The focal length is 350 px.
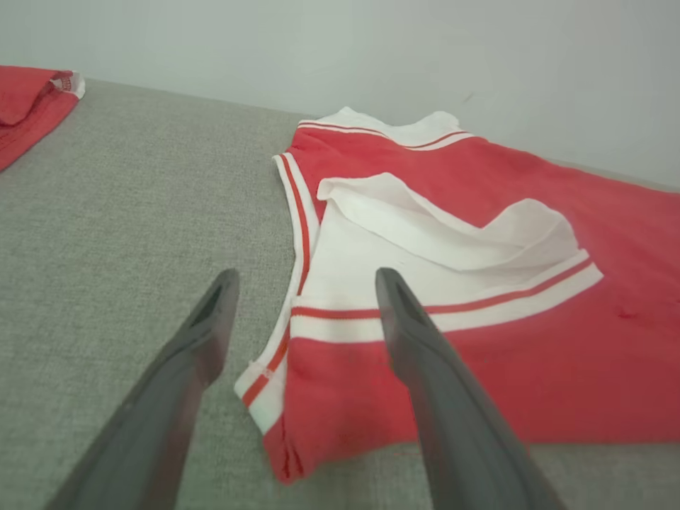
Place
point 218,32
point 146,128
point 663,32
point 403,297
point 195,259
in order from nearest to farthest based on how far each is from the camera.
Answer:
point 403,297 → point 195,259 → point 146,128 → point 218,32 → point 663,32

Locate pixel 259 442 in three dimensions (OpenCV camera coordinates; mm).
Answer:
(-27, 63, 111)

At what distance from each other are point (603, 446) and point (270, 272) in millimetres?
159

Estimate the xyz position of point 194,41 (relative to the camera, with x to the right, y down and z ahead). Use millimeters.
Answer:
(-179, -266, 415)

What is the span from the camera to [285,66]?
447 mm

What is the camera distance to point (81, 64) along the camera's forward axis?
411 millimetres

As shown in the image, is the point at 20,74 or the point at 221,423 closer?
the point at 221,423

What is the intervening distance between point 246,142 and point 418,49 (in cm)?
31.3

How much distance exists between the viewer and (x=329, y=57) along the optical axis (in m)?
0.445

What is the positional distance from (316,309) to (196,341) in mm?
75

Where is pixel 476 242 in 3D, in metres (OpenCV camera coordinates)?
(0.073, -0.006, 0.192)

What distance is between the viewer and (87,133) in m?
0.214

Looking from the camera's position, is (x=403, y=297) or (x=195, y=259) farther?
(x=195, y=259)

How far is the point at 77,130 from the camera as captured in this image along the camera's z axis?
0.214 metres

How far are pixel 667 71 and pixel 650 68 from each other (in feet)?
0.087

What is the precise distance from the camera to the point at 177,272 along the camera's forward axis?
14.9 cm

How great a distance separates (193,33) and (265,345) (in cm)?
43.8

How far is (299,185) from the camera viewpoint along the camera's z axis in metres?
0.212

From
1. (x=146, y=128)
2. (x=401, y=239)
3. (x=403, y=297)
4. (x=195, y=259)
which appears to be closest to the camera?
(x=403, y=297)

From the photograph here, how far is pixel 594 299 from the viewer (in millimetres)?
190

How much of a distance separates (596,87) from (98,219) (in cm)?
61.8

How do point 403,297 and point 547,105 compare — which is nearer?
point 403,297

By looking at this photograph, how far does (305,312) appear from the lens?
14.5 cm
